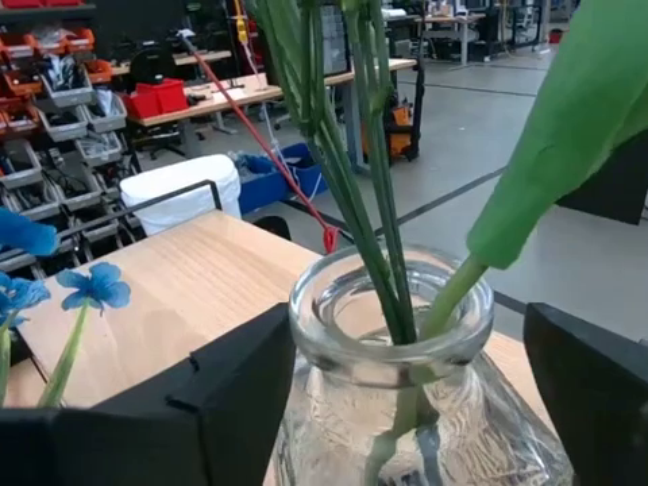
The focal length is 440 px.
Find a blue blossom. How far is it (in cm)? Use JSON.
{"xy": [99, 288], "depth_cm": 24.3}
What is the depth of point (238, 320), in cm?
30.0
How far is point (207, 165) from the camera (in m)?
1.76
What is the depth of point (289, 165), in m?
2.87
